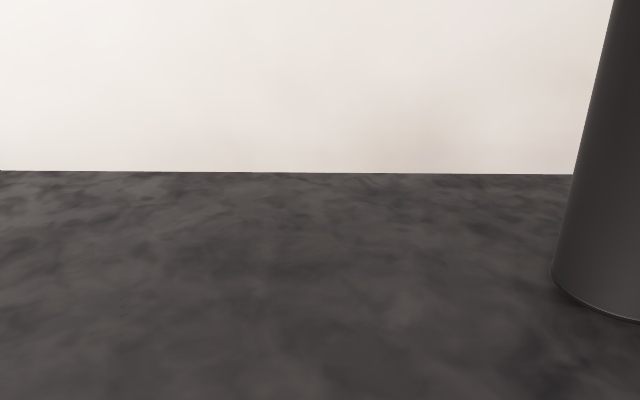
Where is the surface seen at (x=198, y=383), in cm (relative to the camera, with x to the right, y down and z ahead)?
(-6.0, 9.0, 24.6)

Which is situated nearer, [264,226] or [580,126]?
[264,226]

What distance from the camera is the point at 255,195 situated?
17.84 inches

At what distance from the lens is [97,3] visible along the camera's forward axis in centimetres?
62.8

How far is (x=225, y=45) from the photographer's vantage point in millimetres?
649

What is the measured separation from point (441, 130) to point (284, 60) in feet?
0.78

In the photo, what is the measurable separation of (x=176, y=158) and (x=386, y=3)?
1.164ft

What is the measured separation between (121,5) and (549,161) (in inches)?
24.24

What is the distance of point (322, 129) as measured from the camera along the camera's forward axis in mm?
696

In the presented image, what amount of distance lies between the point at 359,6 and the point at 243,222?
36.4 cm

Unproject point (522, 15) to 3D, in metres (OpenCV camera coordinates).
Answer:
(0.257, -0.234, 0.635)

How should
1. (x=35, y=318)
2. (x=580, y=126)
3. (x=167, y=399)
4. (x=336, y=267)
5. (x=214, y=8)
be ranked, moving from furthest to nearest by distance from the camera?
(x=580, y=126)
(x=214, y=8)
(x=336, y=267)
(x=35, y=318)
(x=167, y=399)

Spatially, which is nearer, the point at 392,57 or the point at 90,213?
the point at 90,213

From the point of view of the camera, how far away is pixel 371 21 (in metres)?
0.64

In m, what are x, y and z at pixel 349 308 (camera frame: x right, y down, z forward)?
(0.018, 0.066, 0.302)

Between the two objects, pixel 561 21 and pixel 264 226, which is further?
pixel 561 21

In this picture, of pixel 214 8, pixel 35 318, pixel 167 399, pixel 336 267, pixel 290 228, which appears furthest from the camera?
pixel 214 8

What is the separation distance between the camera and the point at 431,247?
370 millimetres

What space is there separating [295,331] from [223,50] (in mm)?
471

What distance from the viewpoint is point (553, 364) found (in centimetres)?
26.0

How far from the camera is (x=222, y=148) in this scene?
2.320ft

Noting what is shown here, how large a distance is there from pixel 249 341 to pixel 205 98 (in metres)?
0.47

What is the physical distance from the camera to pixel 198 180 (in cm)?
48.5
